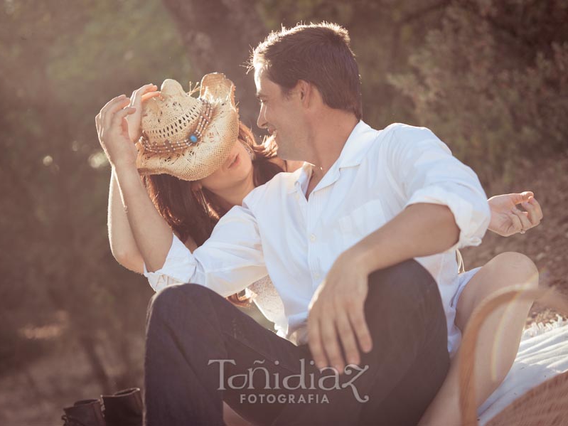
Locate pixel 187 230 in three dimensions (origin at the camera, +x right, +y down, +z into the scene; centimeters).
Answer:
(-45, 8, 348)

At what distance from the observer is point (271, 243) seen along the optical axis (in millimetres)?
2959

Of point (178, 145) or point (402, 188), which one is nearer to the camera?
point (402, 188)

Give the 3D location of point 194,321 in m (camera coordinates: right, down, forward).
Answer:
(-0.27, 0.32, 2.21)

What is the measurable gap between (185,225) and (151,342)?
1.33m

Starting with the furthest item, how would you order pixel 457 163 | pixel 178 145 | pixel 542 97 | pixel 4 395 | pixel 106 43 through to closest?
1. pixel 4 395
2. pixel 106 43
3. pixel 542 97
4. pixel 178 145
5. pixel 457 163

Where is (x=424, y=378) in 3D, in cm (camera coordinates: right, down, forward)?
(42, 50, 224)

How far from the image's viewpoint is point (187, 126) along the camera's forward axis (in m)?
3.27

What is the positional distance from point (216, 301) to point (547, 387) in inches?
39.6

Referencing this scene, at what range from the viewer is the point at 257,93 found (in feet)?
9.61

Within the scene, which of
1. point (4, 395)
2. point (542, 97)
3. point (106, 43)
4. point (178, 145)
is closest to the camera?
point (178, 145)

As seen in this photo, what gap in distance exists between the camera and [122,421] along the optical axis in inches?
132

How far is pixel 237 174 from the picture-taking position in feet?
11.1

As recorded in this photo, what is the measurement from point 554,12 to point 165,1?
11.5 ft

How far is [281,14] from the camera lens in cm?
762

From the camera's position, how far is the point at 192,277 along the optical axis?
9.69ft

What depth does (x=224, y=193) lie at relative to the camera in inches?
139

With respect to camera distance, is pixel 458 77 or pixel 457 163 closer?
pixel 457 163

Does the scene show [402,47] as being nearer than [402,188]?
No

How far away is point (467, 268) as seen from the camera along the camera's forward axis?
5927mm

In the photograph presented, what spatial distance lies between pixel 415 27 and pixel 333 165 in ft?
17.1

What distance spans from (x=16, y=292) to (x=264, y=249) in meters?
10.2

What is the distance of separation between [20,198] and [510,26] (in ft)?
24.4
